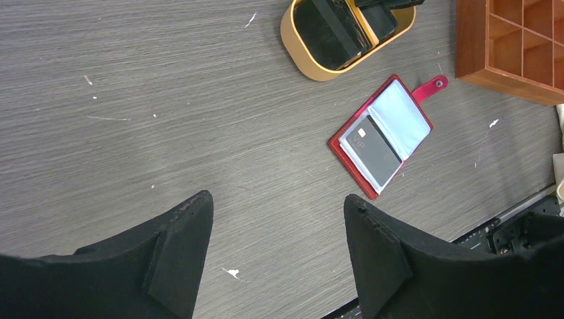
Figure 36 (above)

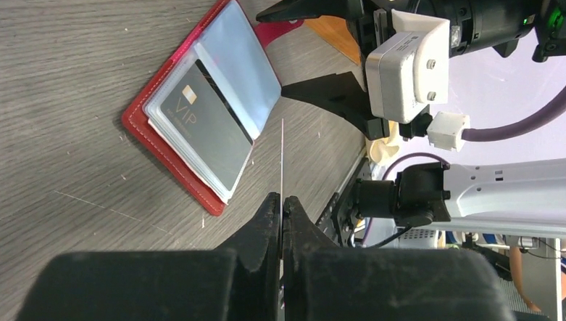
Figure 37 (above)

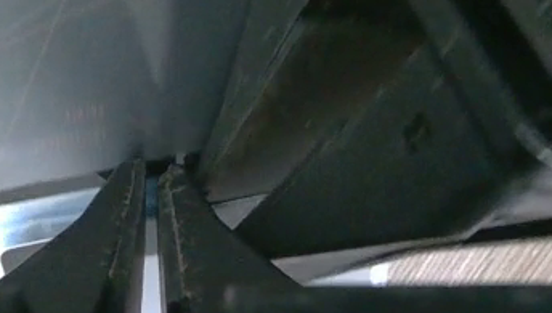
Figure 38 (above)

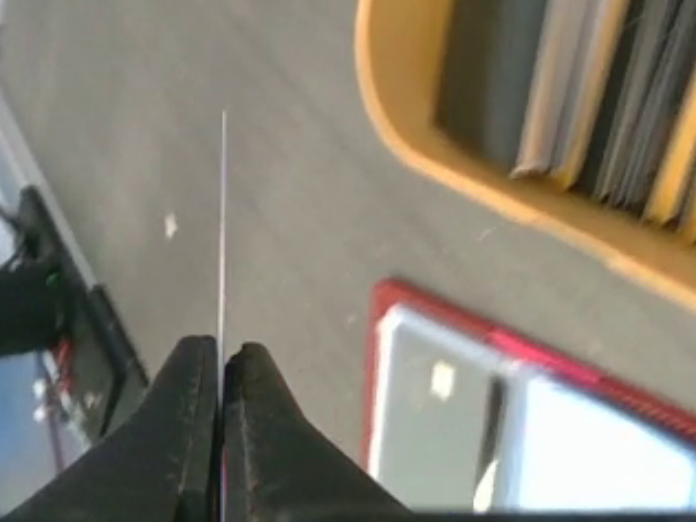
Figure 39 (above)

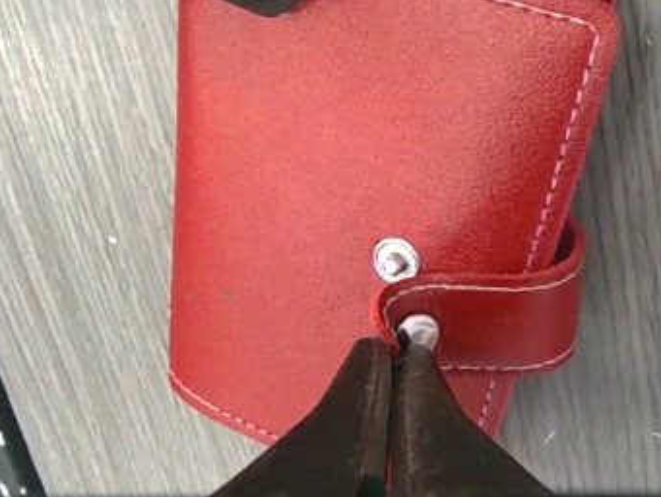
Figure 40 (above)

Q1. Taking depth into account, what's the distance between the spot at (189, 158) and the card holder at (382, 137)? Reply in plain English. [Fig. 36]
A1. The Euclidean distance from the spot at (189, 158) to the card holder at (382, 137) measures 9.9 inches.

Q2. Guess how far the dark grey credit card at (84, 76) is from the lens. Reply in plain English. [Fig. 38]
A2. The distance between the lens and the dark grey credit card at (84, 76) is 5.1 inches.

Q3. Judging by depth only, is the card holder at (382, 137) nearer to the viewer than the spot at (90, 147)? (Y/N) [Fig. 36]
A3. N

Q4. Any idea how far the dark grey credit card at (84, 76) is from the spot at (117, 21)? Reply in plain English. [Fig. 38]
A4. Measured point to point, the dark grey credit card at (84, 76) and the spot at (117, 21) are 0.5 inches apart.

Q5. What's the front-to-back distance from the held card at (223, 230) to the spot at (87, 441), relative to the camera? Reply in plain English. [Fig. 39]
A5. From the camera, the spot at (87, 441) is more distant than the held card at (223, 230) by 7.5 inches.

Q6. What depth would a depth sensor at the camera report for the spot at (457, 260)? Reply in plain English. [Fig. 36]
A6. The camera is separated from the spot at (457, 260) by 2.1 inches.

